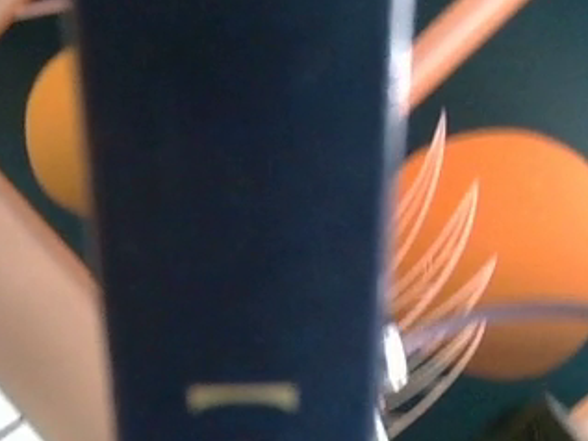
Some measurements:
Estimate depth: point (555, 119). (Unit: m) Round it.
0.68 m

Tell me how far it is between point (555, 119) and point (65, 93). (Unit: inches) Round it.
19 in

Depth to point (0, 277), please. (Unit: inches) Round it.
29 in

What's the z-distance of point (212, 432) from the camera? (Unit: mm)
47 mm

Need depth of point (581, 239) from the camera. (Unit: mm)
683 mm

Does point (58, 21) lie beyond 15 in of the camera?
Yes

